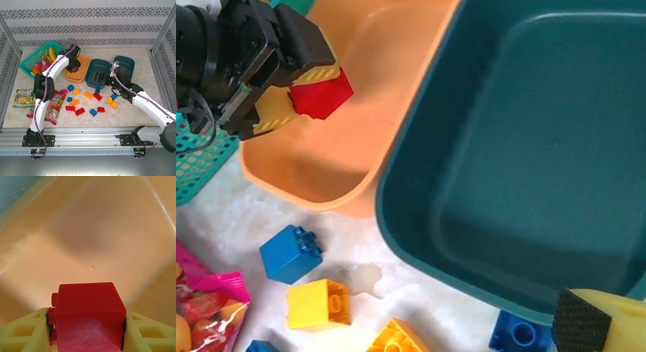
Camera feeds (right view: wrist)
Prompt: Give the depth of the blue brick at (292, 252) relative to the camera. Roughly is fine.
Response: Around 355 mm.

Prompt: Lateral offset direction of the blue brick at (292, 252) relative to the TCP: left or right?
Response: Left.

